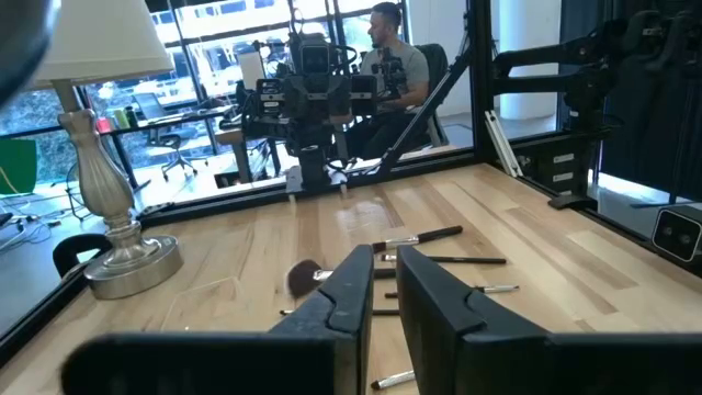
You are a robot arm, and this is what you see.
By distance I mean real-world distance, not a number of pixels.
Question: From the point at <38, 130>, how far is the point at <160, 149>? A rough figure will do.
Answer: 4 ft

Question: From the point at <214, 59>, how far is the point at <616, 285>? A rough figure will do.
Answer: 14 ft

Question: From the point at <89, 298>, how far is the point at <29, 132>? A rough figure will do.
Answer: 16 ft

